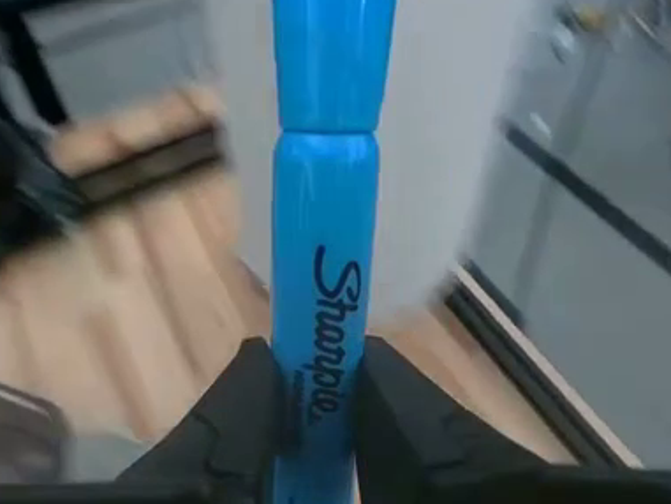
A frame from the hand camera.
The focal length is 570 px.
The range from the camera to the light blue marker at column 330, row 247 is 0.093 meters.
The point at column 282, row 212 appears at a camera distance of 0.094 meters.
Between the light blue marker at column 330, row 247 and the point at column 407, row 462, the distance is 0.037 meters.
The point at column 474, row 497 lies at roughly 0.056 meters from the camera.
